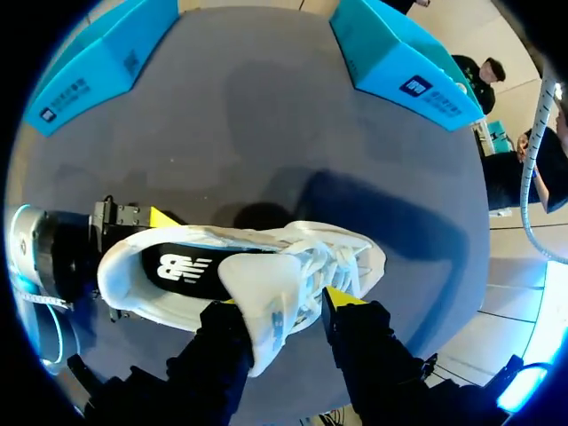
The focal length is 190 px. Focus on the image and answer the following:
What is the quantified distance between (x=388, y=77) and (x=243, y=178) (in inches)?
11.75

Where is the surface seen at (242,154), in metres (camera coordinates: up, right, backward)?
(0.079, -0.066, -0.216)

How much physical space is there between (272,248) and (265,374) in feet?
0.731

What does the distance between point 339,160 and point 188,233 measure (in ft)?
0.700

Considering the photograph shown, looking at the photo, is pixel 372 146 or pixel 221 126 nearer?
pixel 221 126

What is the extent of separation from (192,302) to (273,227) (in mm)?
128

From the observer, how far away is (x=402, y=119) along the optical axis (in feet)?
0.985

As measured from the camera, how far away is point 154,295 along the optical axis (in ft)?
0.426

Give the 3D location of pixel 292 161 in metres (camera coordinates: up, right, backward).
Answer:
(0.073, -0.005, -0.233)

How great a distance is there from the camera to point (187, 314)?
0.136 m

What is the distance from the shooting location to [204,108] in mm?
203

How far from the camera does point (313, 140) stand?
0.796 ft

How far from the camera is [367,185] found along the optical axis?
262 mm

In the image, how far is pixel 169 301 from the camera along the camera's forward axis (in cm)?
13.7

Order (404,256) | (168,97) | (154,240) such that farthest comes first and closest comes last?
(404,256) > (168,97) > (154,240)

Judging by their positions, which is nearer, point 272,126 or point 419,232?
point 272,126

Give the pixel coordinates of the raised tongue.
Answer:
(262,287)

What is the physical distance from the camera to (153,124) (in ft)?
0.594
